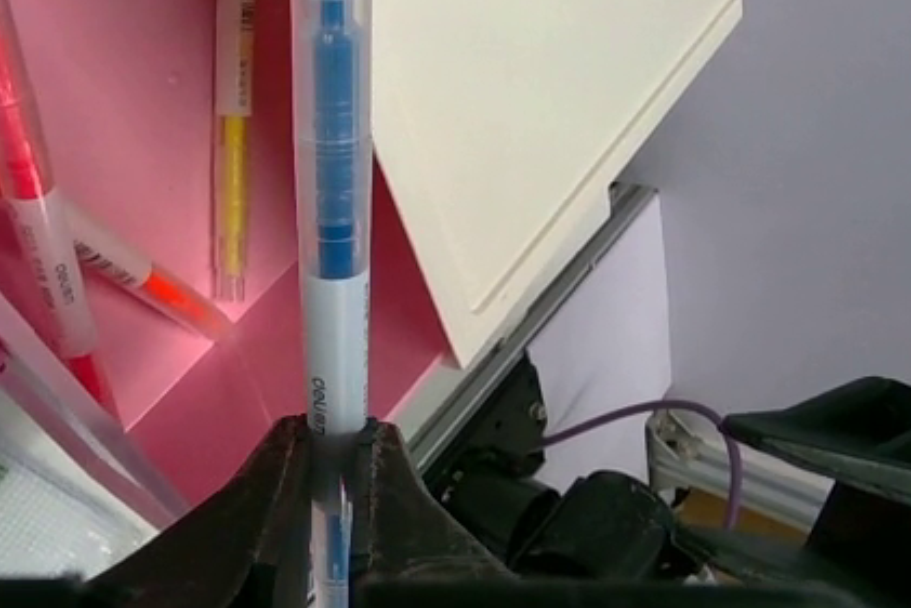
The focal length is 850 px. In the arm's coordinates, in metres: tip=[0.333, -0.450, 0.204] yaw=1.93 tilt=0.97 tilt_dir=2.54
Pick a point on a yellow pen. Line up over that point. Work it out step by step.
Yellow pen: at (236, 59)
Spot straight below the gripper: (102, 341)
Offset right in the picture ≈ 0.058 m
Offset up in the picture ≈ 0.057 m
Picture right, in the arm's axes = (cos(yaw), sin(yaw)) = (cos(1.93), sin(1.93)) = (-0.352, 0.936)
Picture up, in the arm's axes = (-sin(yaw), cos(yaw)) = (-0.936, -0.352)
Move = offset right × picture right + offset up × picture up = 0.058 × (-0.352, 0.936) + 0.057 × (-0.936, -0.352) = (-0.074, 0.034) m
Target = tip + move = (0.333, -0.450) + (-0.074, 0.034) = (0.259, -0.416) m
Distance to move = √((-0.074)² + 0.034²) = 0.081 m
Lined up before the move (within 0.02 m)? 0.081 ≥ 0.02, so no
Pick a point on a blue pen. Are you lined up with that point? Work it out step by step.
Blue pen: at (334, 143)
Spot straight below the gripper: (102, 341)
Offset right in the picture ≈ -0.013 m (measured parallel to the ground, though from here the point appears right of the landing spot)
Offset up in the picture ≈ 0.054 m
Picture right, in the arm's axes = (cos(yaw), sin(yaw)) = (cos(1.93), sin(1.93)) = (-0.352, 0.936)
Picture up, in the arm's axes = (-sin(yaw), cos(yaw)) = (-0.936, -0.352)
Move = offset right × picture right + offset up × picture up = -0.013 × (-0.352, 0.936) + 0.054 × (-0.936, -0.352) = (-0.046, -0.031) m
Target = tip + move = (0.333, -0.450) + (-0.046, -0.031) = (0.287, -0.481) m
Distance to move = √((-0.046)² + (-0.031)²) = 0.055 m
Lined up (within 0.02 m)? 0.055 ≥ 0.02, so no
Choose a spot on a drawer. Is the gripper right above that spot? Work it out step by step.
Drawer: at (137, 16)
Spot straight below the gripper: (102, 341)
Offset right in the picture ≈ 0.035 m
Offset up in the picture ≈ 0.068 m
Picture right, in the arm's axes = (cos(yaw), sin(yaw)) = (cos(1.93), sin(1.93)) = (-0.352, 0.936)
Picture up, in the arm's axes = (-sin(yaw), cos(yaw)) = (-0.936, -0.352)
Move = offset right × picture right + offset up × picture up = 0.035 × (-0.352, 0.936) + 0.068 × (-0.936, -0.352) = (-0.076, 0.009) m
Target = tip + move = (0.333, -0.450) + (-0.076, 0.009) = (0.257, -0.441) m
Distance to move = √((-0.076)² + 0.009²) = 0.077 m
Lined up (within 0.02 m)? 0.077 ≥ 0.02, so no
